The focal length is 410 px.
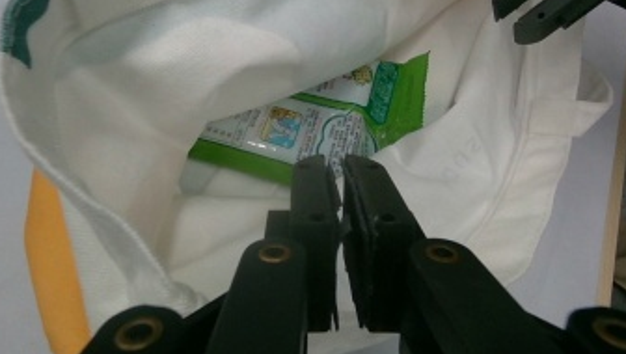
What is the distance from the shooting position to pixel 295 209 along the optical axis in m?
0.086

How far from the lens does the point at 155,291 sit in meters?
0.125

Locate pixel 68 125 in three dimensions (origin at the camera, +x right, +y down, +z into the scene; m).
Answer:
(-0.077, -0.016, 0.122)

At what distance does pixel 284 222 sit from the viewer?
0.089 m

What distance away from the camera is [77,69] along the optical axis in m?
0.126

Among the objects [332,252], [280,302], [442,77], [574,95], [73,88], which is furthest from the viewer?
[442,77]

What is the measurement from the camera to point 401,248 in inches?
3.12

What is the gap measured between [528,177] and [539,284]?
6.9 cm

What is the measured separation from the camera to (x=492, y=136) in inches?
9.76

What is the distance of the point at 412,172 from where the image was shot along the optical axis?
0.717 feet

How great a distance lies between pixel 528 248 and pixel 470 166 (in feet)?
0.175

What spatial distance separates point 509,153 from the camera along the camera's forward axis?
0.836 feet

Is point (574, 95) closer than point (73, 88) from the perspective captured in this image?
No

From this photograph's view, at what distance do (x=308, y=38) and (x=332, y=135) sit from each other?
60 mm

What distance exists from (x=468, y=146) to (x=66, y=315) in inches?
8.50

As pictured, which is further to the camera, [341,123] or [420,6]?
[420,6]

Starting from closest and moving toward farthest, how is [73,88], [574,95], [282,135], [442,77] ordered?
[73,88], [282,135], [574,95], [442,77]

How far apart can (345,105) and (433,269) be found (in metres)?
0.187

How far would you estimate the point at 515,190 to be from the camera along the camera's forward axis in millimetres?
243

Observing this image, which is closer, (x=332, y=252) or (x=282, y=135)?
(x=332, y=252)

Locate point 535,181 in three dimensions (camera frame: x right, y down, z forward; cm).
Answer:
(13.1, 0.3, 24.3)

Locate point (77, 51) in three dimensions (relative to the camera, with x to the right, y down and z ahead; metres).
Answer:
(-0.075, -0.040, 0.124)
